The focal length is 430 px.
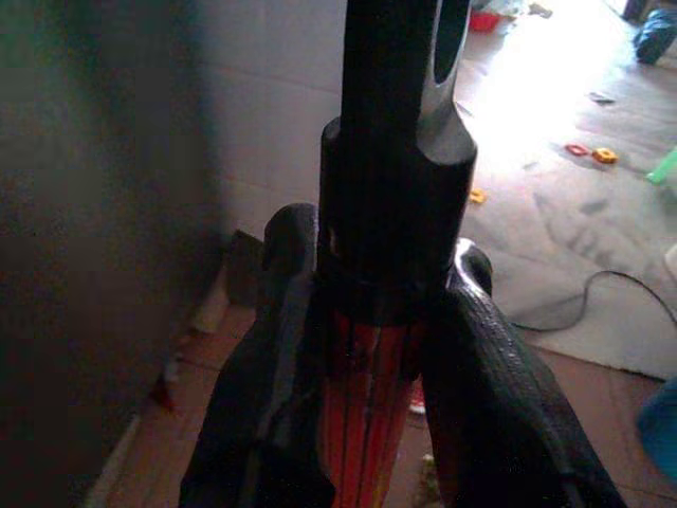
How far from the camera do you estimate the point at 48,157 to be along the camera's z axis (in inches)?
17.18

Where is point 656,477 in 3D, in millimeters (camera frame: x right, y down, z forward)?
(603, 432, 828)

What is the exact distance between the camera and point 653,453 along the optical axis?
849mm

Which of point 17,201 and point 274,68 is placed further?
point 274,68

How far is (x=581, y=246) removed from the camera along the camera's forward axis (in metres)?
1.297

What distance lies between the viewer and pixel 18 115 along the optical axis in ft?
1.296

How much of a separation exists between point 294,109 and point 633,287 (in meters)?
1.050

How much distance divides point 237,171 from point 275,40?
0.291m

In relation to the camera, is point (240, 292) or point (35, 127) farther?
point (240, 292)

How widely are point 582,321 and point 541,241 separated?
29.2 centimetres

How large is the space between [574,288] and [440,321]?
1.244 meters

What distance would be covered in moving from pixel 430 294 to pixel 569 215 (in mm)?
1521

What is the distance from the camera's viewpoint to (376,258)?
0.068 meters

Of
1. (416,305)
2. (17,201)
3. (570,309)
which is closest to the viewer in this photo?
(416,305)

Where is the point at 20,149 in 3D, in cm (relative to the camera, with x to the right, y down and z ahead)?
(-30.2, -9.7, 40.4)

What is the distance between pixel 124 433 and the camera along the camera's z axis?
0.692 meters

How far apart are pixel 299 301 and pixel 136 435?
840 mm

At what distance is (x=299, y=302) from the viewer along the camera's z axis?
0.241 ft

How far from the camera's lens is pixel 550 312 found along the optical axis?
108.5 centimetres

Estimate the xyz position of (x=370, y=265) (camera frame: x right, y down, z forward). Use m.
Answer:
(0.005, 0.002, 0.070)

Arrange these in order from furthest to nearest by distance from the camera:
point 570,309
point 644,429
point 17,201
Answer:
point 570,309
point 644,429
point 17,201

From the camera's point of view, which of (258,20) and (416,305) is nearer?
(416,305)

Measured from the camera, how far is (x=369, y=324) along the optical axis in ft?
0.252
